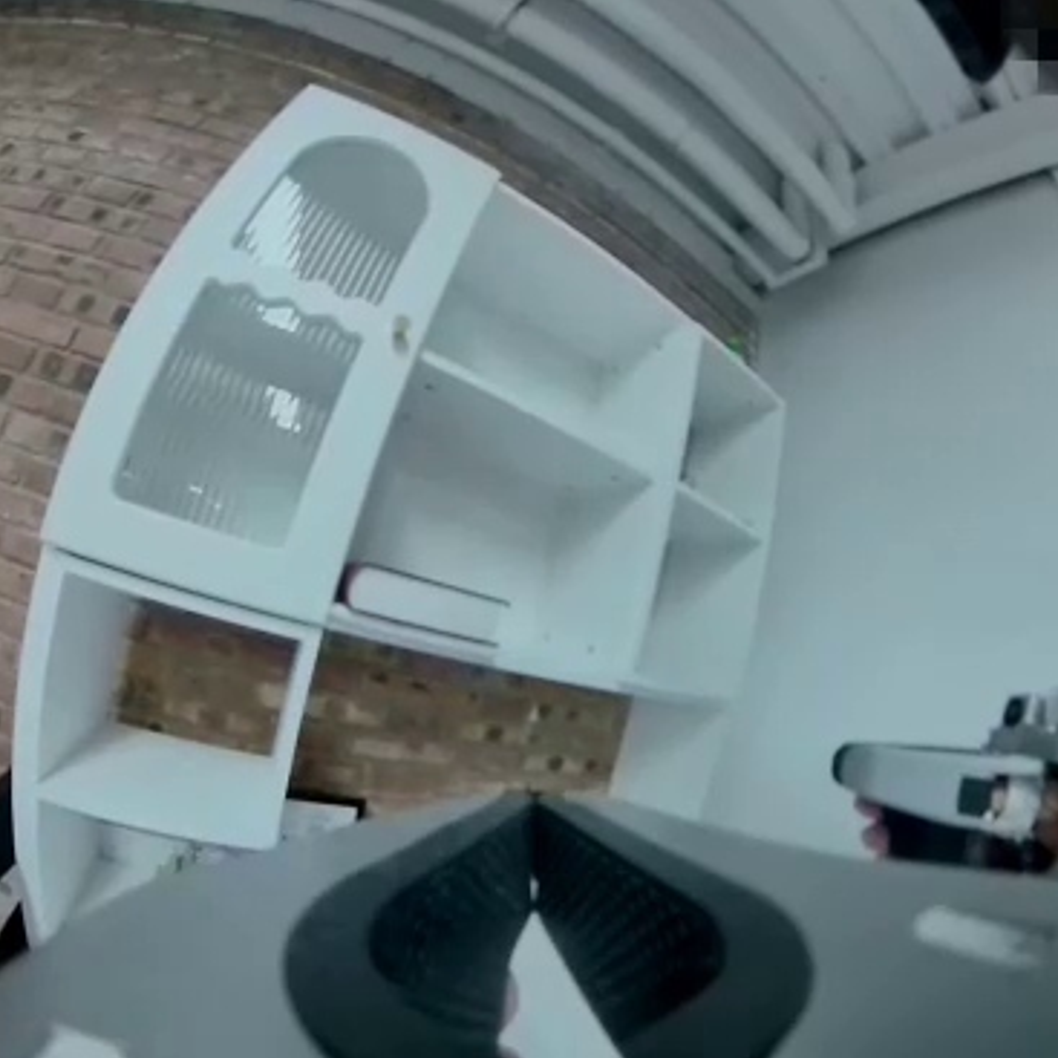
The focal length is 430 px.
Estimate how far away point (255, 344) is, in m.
0.369
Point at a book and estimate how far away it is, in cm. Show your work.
Location: (425, 606)
Opposite edges: (341, 583), (500, 625)
Span in the image = sqrt((500 - 341)^2 + (625 - 583)^2) = 164 px
Actual span ≈ 17.7 cm
Depth = focal length * actual span / span in the image = 430 * 17.7 / 164 = 46.4 cm
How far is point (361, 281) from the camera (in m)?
0.412
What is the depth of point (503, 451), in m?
0.683
